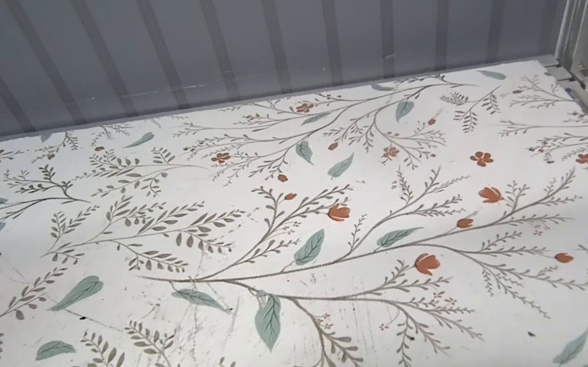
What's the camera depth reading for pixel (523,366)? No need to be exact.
19 cm
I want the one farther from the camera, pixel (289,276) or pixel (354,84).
pixel (354,84)
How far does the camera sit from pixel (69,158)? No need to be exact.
42 cm
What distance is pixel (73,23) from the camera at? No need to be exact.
45 cm
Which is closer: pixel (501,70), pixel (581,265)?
pixel (581,265)
